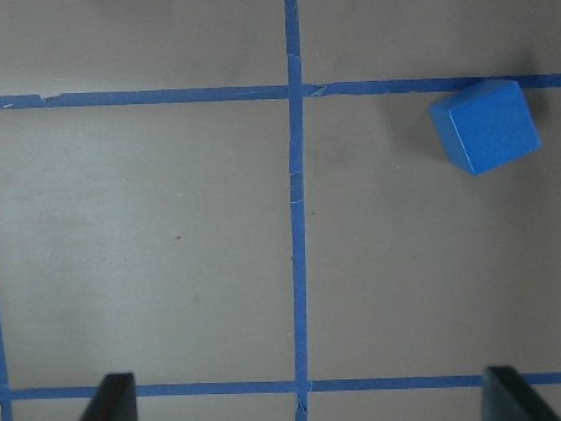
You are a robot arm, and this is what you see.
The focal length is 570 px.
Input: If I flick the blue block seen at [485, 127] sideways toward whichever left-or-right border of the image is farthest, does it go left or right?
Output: left
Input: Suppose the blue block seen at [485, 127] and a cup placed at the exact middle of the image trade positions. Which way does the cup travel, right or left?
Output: right
